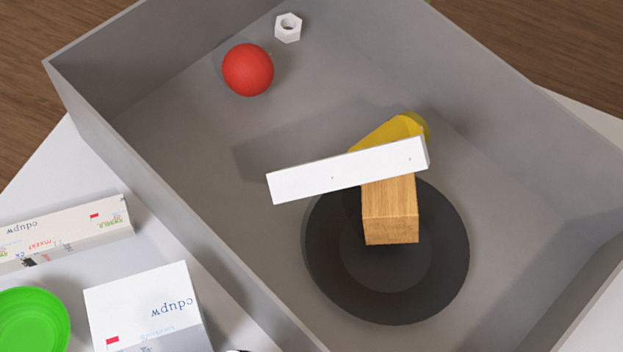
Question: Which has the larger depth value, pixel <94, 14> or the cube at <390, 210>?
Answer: Probably pixel <94, 14>.

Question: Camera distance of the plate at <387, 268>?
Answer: Roughly 76.5 centimetres from the viewpoint.

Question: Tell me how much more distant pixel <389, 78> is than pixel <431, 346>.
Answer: Looks like 17.8 centimetres.

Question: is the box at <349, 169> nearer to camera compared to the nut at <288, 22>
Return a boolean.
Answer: True

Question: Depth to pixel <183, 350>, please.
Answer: It's roughly 63.3 centimetres from the lens.

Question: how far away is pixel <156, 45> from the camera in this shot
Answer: It's about 80.1 centimetres away.

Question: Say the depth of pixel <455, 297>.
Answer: I'd estimate 75.9 centimetres.

